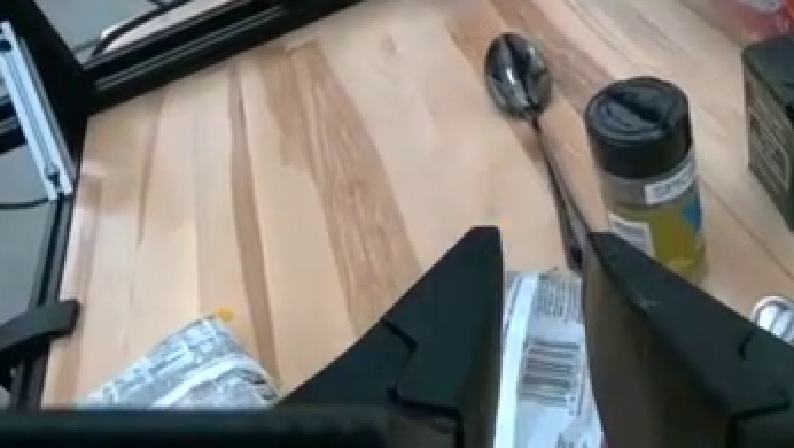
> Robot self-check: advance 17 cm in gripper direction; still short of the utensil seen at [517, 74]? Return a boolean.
true
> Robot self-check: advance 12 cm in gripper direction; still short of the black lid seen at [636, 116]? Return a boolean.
true
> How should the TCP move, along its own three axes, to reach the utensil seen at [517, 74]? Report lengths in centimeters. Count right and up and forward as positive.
(+1.6, -8.4, +39.0)
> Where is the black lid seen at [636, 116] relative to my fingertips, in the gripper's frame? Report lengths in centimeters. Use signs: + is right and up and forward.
(+5.6, -4.7, +19.9)
